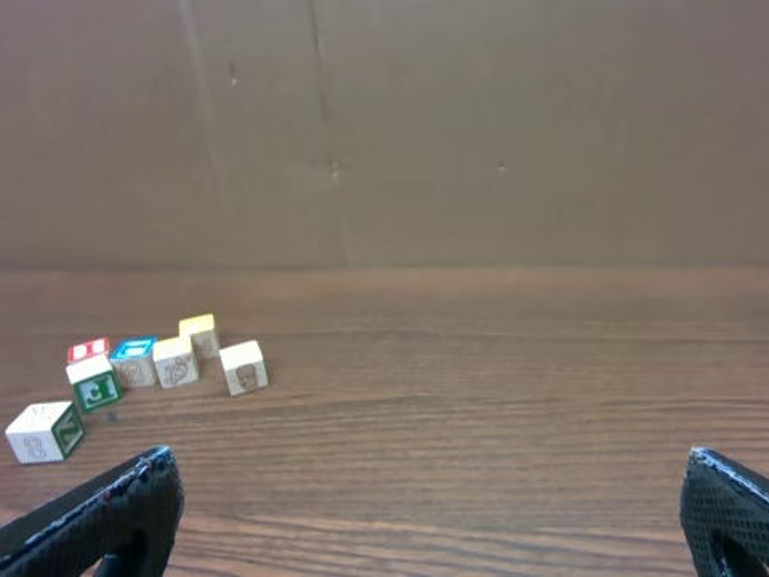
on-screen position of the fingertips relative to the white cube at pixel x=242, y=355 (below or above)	below
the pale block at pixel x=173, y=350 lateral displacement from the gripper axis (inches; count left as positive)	+8.5
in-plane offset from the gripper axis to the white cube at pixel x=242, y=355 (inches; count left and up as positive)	+6.0, -6.1
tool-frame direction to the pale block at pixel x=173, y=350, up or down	down
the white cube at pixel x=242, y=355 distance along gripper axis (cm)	28.9
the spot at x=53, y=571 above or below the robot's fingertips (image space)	below
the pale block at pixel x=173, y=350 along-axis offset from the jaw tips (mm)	301
